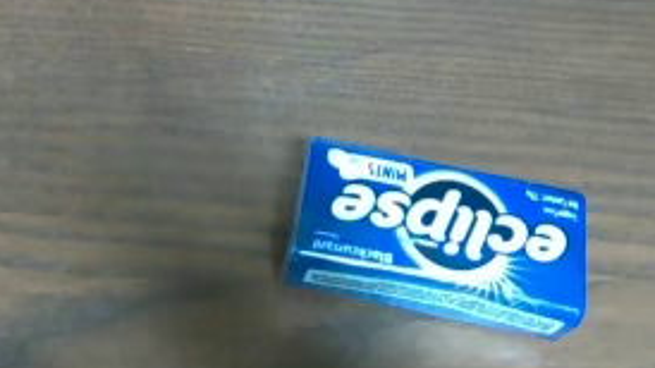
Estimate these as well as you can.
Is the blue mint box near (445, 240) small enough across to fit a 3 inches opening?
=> yes
